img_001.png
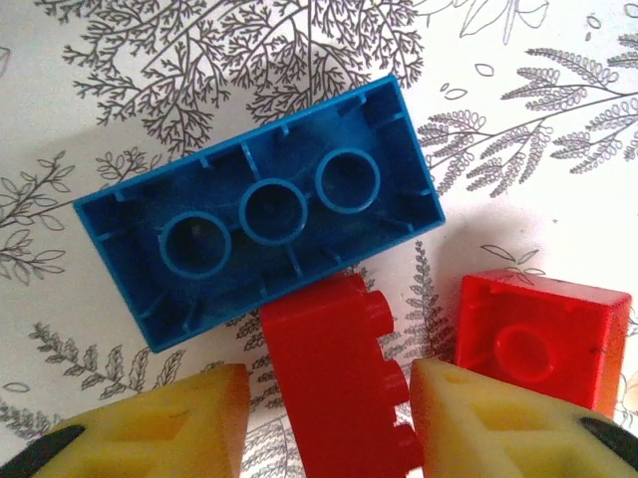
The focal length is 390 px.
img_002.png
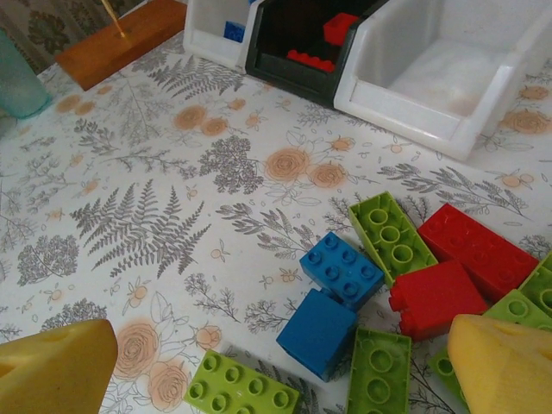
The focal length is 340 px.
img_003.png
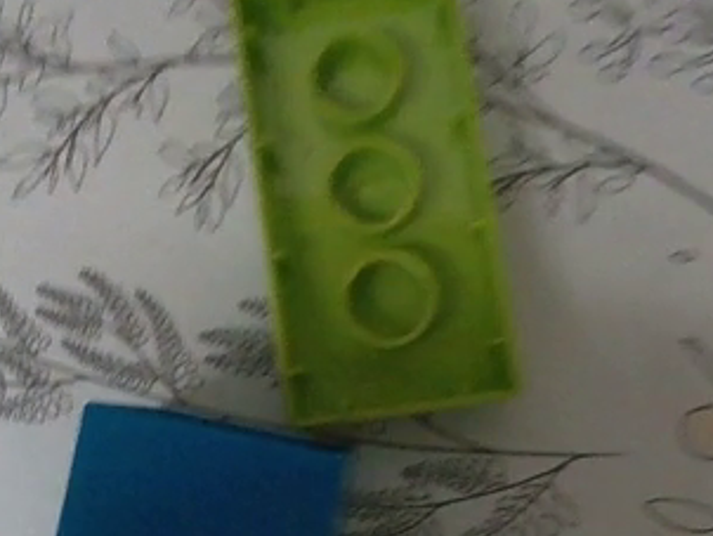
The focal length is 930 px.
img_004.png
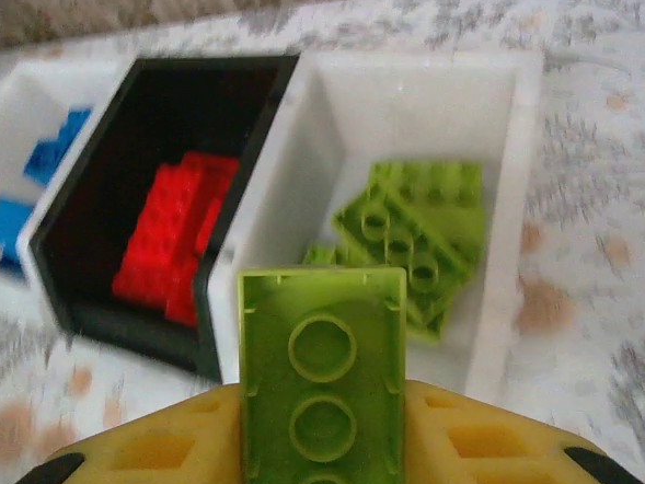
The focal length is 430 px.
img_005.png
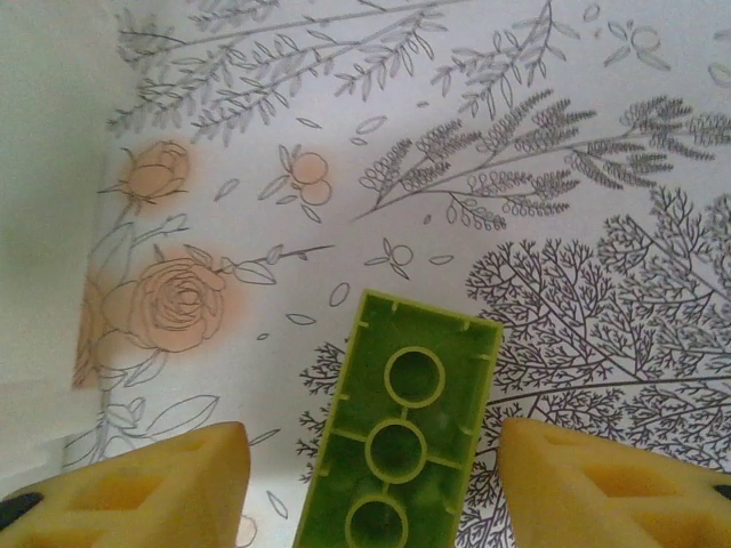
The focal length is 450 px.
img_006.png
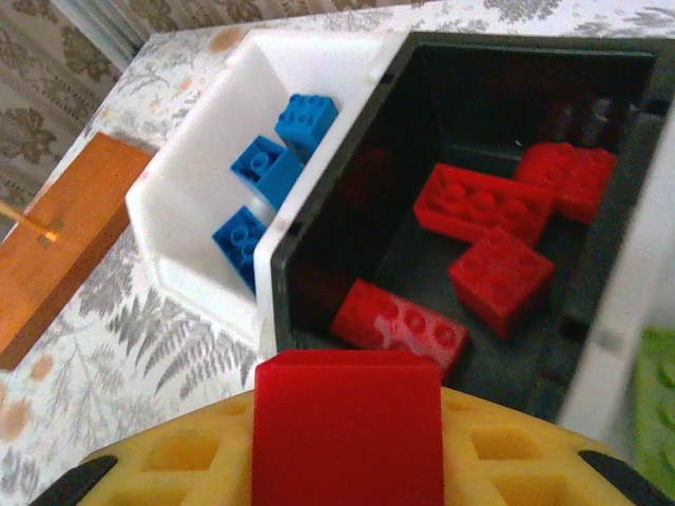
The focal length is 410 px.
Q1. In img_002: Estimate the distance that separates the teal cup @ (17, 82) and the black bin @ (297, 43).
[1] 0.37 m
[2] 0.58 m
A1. [1] 0.37 m

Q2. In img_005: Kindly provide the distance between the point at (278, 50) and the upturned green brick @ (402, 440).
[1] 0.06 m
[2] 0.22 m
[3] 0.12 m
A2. [3] 0.12 m

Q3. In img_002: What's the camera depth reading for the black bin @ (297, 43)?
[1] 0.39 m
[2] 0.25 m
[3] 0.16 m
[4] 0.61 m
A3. [1] 0.39 m

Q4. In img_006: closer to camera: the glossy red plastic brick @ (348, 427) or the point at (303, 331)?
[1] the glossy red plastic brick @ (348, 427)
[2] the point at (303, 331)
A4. [1] the glossy red plastic brick @ (348, 427)

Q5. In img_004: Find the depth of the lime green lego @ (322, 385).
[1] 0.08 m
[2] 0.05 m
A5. [1] 0.08 m

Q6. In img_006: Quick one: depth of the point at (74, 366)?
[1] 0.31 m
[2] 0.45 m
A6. [1] 0.31 m

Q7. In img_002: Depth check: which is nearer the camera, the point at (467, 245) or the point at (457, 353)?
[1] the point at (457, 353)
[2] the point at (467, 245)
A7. [1] the point at (457, 353)

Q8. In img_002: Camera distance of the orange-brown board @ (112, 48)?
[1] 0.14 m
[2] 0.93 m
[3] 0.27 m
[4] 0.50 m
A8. [4] 0.50 m

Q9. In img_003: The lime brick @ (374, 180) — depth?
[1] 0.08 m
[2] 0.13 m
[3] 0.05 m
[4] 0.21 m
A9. [2] 0.13 m

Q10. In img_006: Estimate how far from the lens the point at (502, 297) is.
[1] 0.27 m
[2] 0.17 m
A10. [2] 0.17 m

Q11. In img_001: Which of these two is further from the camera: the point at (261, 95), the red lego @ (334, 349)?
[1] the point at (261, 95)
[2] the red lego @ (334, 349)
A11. [1] the point at (261, 95)

